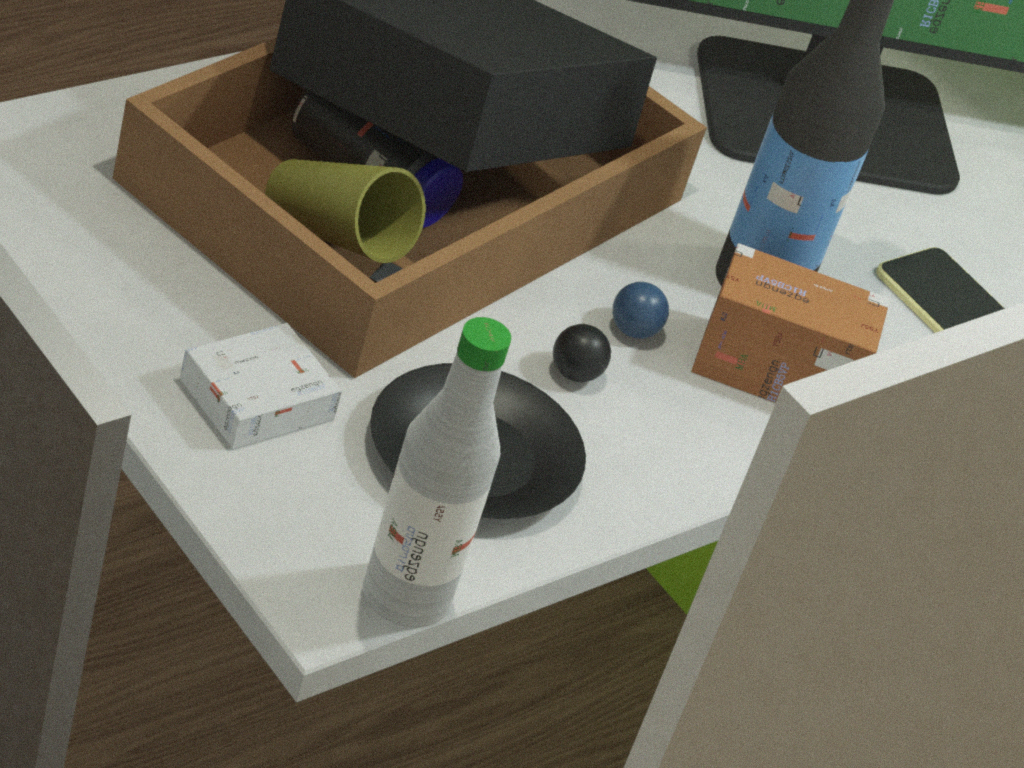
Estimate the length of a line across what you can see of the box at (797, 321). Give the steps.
True size: about 10.1 cm
Edges: (769, 400), (815, 272)
Apparent size = sqrt((815 - 769)^2 + (400 - 272)^2) = 136 px
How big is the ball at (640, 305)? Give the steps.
True size: about 4.2 cm
Edges: (640, 281), (640, 338)
Apparent size = 338 - 281 = 57 px
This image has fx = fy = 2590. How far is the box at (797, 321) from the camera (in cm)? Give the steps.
Depth = focal length * true size / apparent size = 2590 * 10.1 / 136 = 192.3 cm
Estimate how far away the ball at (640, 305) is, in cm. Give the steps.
Depth = focal length * true size / apparent size = 2590 * 4.2 / 57 = 190.8 cm
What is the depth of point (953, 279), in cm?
208.6
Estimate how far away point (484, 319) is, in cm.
156.0
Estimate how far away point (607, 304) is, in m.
1.971
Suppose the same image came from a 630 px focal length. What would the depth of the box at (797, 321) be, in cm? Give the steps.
Depth = focal length * true size / apparent size = 630 * 10.1 / 136 = 46.8 cm
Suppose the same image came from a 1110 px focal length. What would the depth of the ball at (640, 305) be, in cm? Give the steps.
Depth = focal length * true size / apparent size = 1110 * 4.2 / 57 = 81.8 cm
